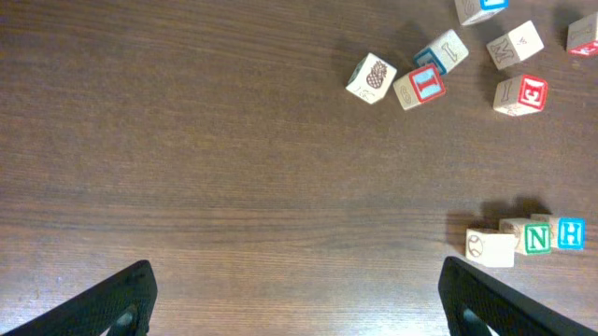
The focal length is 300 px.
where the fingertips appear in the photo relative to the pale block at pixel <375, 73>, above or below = below
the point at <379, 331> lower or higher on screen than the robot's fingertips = lower
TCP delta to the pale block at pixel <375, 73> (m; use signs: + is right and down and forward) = 0.068, -0.030, 0.211
